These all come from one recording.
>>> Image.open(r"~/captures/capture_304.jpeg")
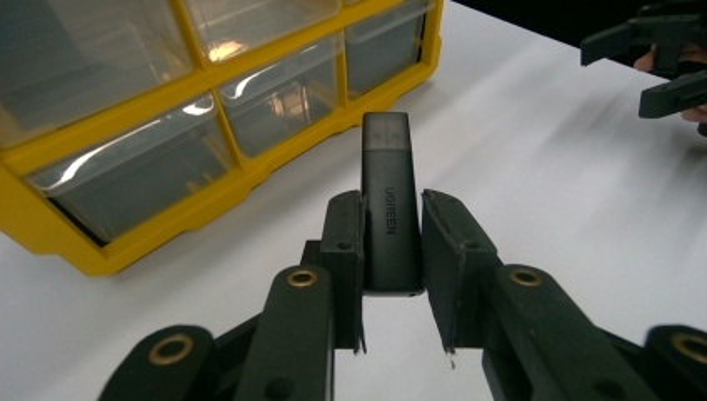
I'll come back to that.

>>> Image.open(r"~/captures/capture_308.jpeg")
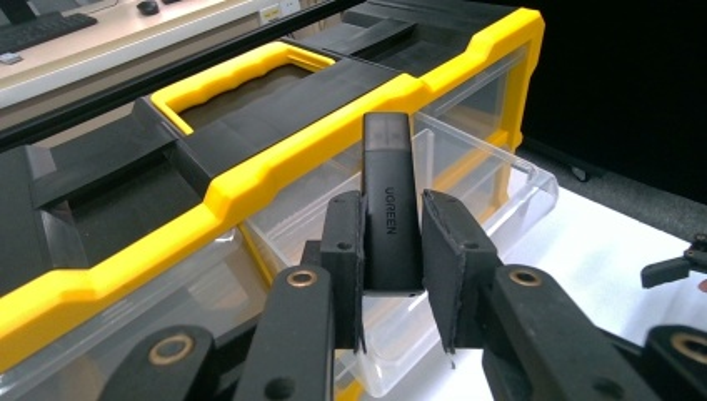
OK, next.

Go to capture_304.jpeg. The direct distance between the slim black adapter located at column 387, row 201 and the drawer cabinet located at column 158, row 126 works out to 20 cm.
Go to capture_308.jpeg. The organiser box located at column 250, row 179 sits 16 cm from the camera.
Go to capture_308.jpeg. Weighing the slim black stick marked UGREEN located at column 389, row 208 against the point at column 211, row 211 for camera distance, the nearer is the slim black stick marked UGREEN located at column 389, row 208.
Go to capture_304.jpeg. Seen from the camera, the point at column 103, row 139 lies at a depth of 22 cm.
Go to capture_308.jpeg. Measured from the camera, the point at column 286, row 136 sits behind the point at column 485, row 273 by 10 cm.
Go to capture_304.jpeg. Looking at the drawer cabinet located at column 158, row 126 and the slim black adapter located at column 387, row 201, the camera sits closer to the slim black adapter.
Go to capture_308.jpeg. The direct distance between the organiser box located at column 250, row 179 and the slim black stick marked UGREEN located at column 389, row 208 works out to 9 cm.
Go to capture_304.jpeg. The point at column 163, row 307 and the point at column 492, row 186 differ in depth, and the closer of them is the point at column 163, row 307.
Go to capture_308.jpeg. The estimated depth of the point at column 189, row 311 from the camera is 19 cm.
